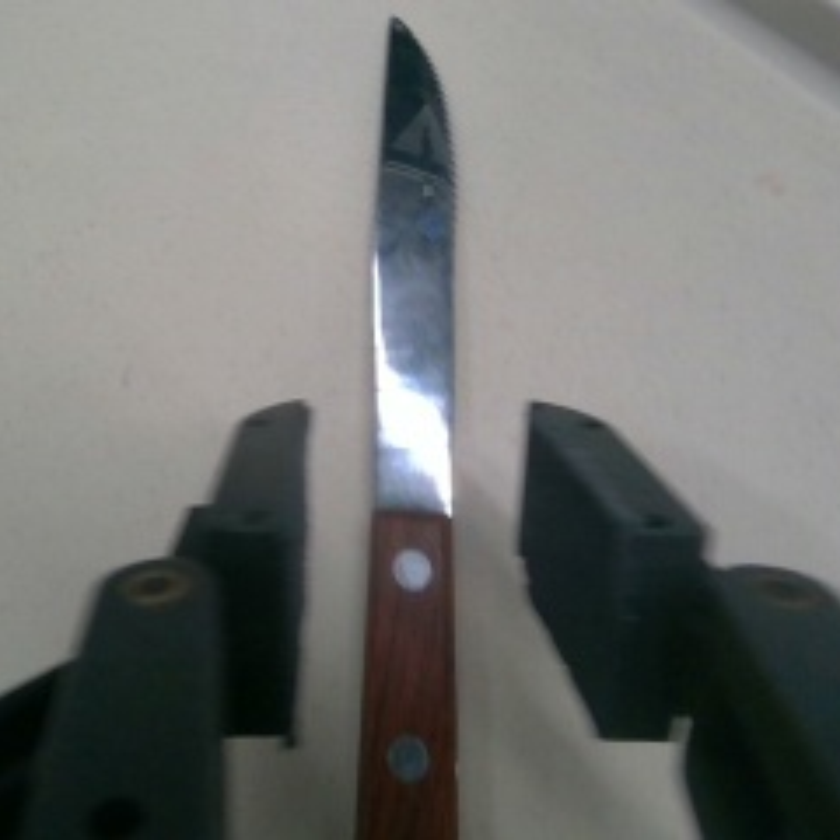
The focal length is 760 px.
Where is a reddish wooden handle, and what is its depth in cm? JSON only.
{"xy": [404, 750], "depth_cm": 9.4}
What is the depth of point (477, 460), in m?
0.127
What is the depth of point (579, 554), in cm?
8.0
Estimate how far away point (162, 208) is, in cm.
15.6
